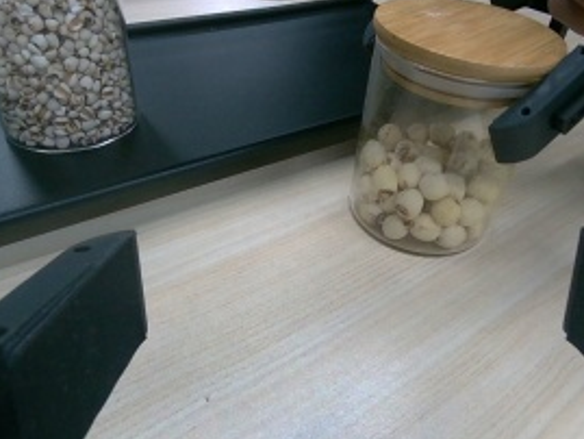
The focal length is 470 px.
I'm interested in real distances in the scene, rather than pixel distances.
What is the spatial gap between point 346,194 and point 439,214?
0.058m

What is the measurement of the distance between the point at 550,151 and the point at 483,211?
122mm

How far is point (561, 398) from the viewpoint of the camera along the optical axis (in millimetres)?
138

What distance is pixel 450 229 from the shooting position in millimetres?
168

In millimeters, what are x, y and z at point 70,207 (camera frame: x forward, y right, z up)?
(182, -83, 5)

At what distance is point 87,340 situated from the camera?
7.0cm

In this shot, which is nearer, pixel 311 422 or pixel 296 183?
pixel 311 422

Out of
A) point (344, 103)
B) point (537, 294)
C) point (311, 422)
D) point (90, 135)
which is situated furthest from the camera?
point (344, 103)

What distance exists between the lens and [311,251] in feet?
0.608

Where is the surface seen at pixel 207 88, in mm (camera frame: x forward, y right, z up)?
(276, -49, 77)

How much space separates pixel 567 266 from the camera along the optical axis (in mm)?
183

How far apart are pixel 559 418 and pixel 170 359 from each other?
11.6 centimetres

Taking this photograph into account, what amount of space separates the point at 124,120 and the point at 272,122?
72 millimetres

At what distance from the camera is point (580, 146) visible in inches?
10.16

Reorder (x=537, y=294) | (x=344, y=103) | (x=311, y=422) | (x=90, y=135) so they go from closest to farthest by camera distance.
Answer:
(x=311, y=422), (x=537, y=294), (x=90, y=135), (x=344, y=103)

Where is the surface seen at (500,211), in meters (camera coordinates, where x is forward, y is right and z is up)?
(0.210, 0.095, 0.003)

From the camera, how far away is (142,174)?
19.5 cm

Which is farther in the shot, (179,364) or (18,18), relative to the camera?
(18,18)

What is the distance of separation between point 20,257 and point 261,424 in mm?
111

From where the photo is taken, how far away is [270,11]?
385mm

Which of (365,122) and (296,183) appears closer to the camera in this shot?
(365,122)

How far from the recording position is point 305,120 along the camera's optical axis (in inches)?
9.87

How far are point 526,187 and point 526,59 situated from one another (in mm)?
110
